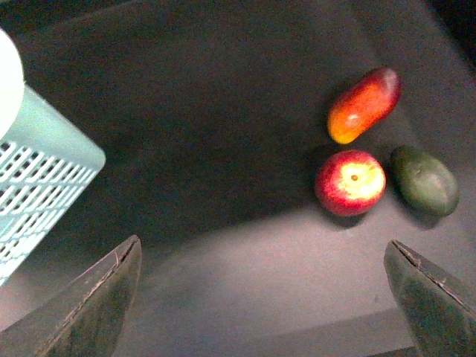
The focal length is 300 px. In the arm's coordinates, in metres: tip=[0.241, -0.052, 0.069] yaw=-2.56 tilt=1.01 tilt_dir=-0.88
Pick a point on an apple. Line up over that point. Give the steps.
Apple: at (351, 180)
Where the gripper would land: (283, 309)
Error right in the image ≈ 0.085 m
Error up in the image ≈ 0.130 m
Image right, in the arm's axes = (cos(yaw), sin(yaw)) = (cos(-2.56), sin(-2.56)) = (-0.836, -0.549)
Image up, in the arm's axes = (-sin(yaw), cos(yaw)) = (0.549, -0.836)
Move = error right * image right + error up * image up = 0.085 * (-0.836, -0.549) + 0.130 * (0.549, -0.836) = (0.000, -0.155) m
Target = tip + move = (0.241, -0.052) + (0.000, -0.155) = (0.241, -0.207) m
Length of the move = sqrt(0.000^2 + (-0.155)^2) = 0.155 m
Already lined up (within 0.02 m)? 0.155 >= 0.02, so no
